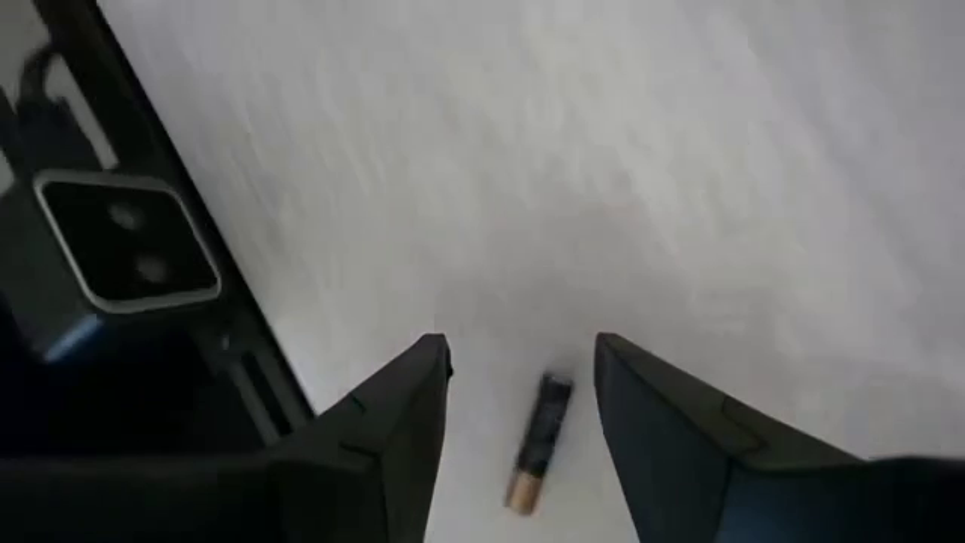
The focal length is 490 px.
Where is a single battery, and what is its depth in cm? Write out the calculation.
Location: (539, 441)
Edges: (517, 513), (559, 376)
Size in the image = sqrt((559 - 517)**2 + (513 - 376)**2) = 143 px
Actual size ~ 4.6 cm
Distance from the camera = focal length * actual size / size in the image = 490 * 4.6 / 143 = 15.8 cm
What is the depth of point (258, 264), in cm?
17.1
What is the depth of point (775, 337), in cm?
13.7
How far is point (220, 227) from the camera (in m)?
0.173
